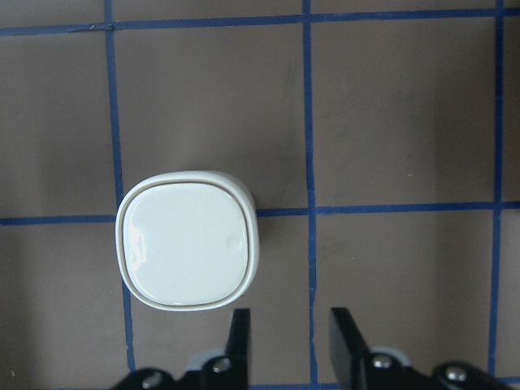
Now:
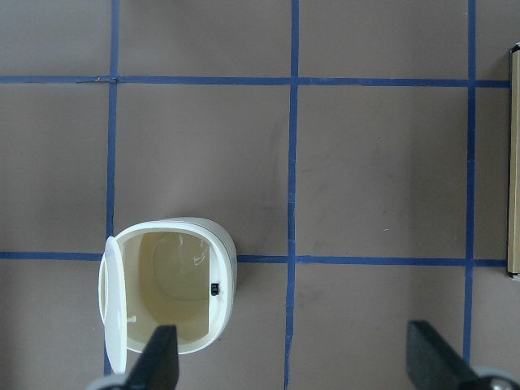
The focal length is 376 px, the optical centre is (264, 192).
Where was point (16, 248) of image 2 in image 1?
[22, 214]
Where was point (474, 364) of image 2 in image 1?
[502, 307]
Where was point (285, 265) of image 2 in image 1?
[306, 217]
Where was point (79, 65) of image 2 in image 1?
[71, 12]
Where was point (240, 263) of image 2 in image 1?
[259, 217]
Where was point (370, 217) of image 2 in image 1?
[392, 162]
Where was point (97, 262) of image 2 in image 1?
[110, 222]
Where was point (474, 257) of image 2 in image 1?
[503, 200]
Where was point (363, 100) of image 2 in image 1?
[383, 36]
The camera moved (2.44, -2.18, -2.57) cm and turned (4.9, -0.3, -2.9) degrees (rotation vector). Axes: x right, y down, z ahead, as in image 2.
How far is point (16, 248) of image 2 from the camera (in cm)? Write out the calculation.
Same point in image 1: (22, 214)
Lens distortion: small
Without the rotation = (22, 214) rotated by (-4.9, 0.3, 2.9) degrees = (21, 234)
Disparity in y = 234 - 248 = -14 px
Pixels from centre = 234 - 192 = 42 px
Depth = (focal length · move down - pixels from centre · move ahead) / disparity = (376 · (-2.18) - 42 · (-2.57)) / (-14) = (-819.68 - (-107.94)) / (-14) = -711.74 / (-14) = 50.8 cm
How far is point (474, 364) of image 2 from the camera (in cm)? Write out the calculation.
Same point in image 1: (502, 307)
Lens distortion: small
Without the rotation = (502, 307) rotated by (-4.9, 0.3, 2.9) degrees = (505, 356)
Disparity in x = 505 - 474 = 31 px
Pixels from centre = 505 - 264 = 241 px
Depth = (focal length · move right - pixels from centre · move ahead) / disparity = (376 · 2.44 - 241 · (-2.57)) / 31 = (917.44 - (-619.37)) / 31 = 1536.81 / 31 = 49.6 cm
